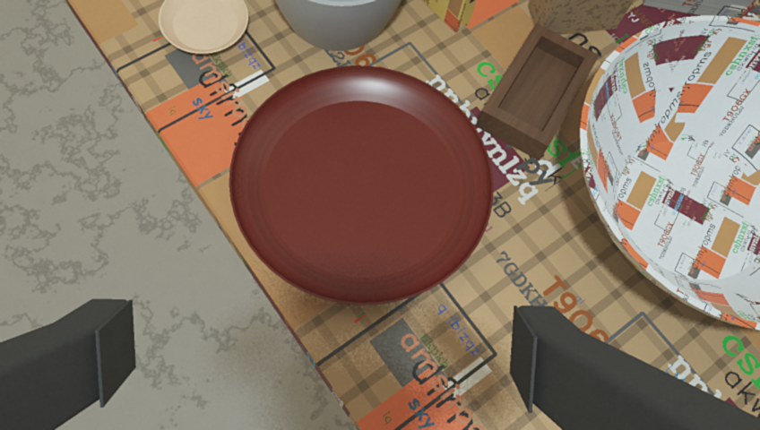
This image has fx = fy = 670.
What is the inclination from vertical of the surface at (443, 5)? 0 degrees
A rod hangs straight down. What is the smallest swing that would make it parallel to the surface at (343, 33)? 14 degrees
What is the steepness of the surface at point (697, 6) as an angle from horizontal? 90 degrees
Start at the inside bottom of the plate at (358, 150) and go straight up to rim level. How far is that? 1.3 cm
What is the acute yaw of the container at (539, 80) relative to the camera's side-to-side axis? 59 degrees
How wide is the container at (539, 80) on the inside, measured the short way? 3.6 cm
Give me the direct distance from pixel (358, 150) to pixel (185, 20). 16.8 cm
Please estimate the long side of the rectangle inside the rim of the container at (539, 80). 7.4 cm
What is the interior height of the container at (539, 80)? 1.4 cm
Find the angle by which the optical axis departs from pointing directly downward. 23 degrees
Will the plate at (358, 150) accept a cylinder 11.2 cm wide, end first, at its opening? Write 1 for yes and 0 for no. 1
